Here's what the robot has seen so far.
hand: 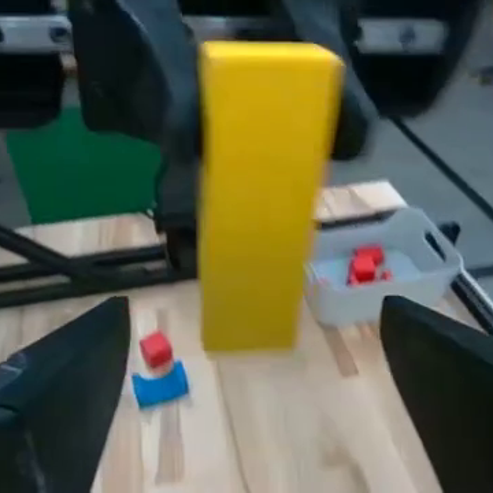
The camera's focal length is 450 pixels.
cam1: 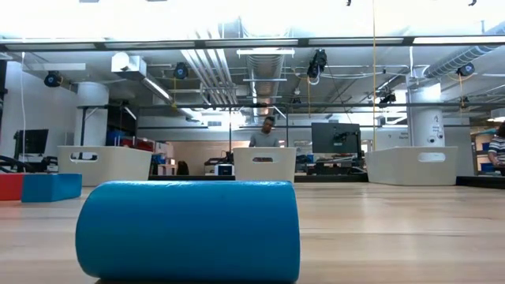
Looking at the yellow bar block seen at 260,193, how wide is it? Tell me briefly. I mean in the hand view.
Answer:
It's about 2.6 centimetres across.
